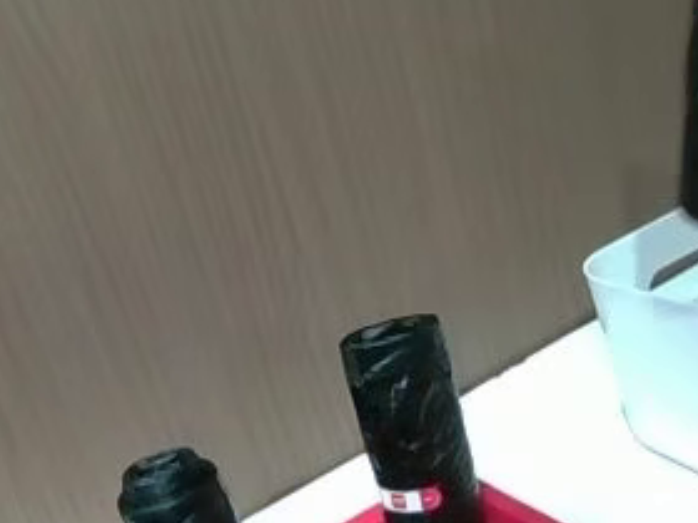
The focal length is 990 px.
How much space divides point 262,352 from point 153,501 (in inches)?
9.96

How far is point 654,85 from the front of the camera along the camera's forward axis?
761 millimetres

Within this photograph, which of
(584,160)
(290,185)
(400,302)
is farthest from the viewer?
(584,160)

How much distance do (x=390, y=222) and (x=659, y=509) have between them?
24.0cm

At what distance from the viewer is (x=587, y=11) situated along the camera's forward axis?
715 mm

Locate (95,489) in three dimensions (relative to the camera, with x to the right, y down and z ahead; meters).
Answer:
(-0.152, 0.137, 0.576)

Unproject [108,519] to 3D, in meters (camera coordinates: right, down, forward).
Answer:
(-0.146, 0.157, 0.584)

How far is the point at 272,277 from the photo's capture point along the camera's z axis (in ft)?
2.025

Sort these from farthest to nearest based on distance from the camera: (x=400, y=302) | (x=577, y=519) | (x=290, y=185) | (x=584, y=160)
(x=584, y=160) > (x=400, y=302) > (x=290, y=185) > (x=577, y=519)

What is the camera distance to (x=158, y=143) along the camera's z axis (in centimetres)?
56.2

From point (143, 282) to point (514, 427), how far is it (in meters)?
0.267

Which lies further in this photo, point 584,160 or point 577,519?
point 584,160

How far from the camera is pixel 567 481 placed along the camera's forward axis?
0.596 meters

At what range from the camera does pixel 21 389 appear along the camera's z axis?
542 millimetres

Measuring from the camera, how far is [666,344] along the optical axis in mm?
532

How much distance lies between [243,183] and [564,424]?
26.2 cm

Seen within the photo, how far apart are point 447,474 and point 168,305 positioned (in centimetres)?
21.9

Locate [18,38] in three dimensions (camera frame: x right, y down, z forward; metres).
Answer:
(-0.176, -0.119, 0.511)

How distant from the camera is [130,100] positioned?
21.65 inches

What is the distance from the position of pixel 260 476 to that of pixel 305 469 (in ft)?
0.111

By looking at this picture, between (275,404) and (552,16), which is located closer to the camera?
(275,404)

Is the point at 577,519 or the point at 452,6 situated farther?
the point at 452,6

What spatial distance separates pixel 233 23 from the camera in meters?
0.575
